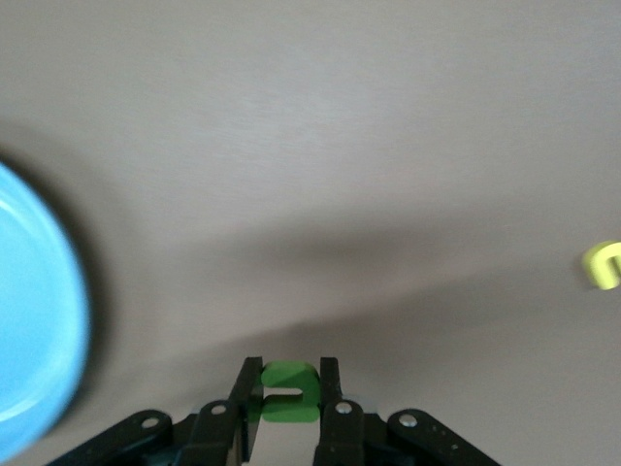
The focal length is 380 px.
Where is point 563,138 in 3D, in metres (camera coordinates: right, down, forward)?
(0.139, -0.055, 0.208)

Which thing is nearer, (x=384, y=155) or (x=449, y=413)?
(x=384, y=155)

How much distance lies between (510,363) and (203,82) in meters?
0.243

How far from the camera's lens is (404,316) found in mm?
223

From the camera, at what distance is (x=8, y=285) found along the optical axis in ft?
0.706

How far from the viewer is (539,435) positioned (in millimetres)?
233

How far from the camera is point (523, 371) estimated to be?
0.227m

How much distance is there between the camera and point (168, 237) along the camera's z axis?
21.6 centimetres

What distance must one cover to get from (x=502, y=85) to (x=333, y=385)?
180mm

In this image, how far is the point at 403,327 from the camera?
8.80 inches

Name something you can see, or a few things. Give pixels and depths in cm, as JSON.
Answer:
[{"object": "green letter", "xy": [309, 391], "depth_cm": 14.4}]

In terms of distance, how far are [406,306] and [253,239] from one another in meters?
0.098

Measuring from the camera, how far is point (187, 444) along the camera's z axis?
0.094 metres

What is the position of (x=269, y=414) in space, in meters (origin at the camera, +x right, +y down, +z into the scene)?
(-0.017, 0.068, 0.145)

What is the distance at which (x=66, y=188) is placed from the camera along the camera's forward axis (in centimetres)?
21.2

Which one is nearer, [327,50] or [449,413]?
[327,50]

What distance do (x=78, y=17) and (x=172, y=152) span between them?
0.280 ft

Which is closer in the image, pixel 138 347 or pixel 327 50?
pixel 327 50
